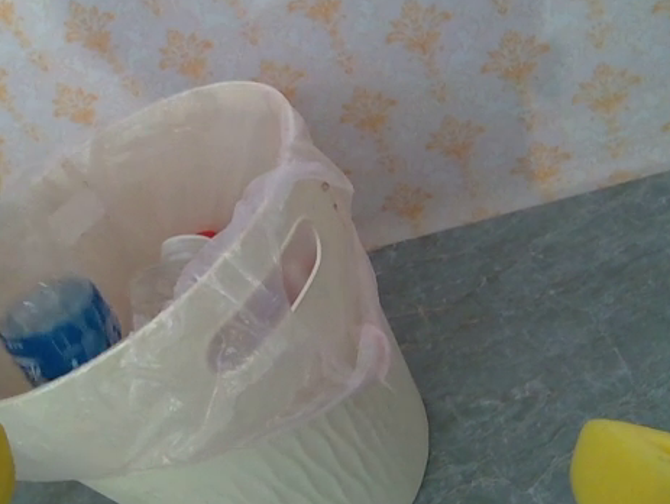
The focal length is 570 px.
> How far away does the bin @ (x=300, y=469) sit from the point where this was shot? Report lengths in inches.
Roughly 12.5in.
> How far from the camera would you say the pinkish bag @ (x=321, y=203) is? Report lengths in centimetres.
Roughly 28.0cm.
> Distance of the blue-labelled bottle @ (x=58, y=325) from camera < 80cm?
Yep.
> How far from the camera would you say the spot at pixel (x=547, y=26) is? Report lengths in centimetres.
Roughly 50.5cm.
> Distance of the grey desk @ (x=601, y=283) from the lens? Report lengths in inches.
Roughly 20.3in.
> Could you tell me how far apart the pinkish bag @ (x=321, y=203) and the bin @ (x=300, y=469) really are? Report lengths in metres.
Roughly 0.151m.
